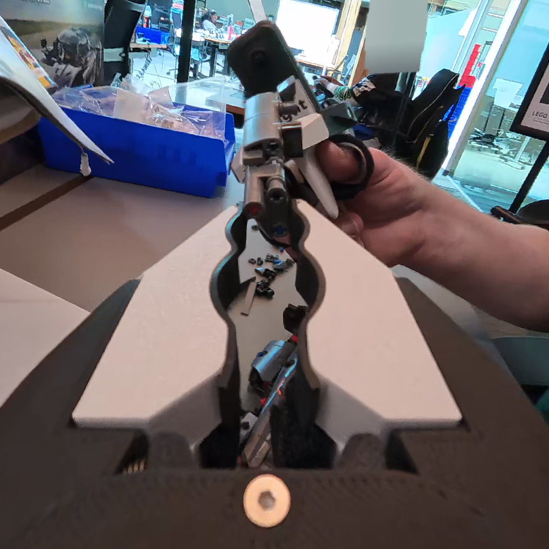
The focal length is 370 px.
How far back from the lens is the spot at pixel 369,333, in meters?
Approximately 0.081 m.

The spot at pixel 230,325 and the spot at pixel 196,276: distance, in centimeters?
Looks like 2.0 cm.

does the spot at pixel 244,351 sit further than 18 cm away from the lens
yes

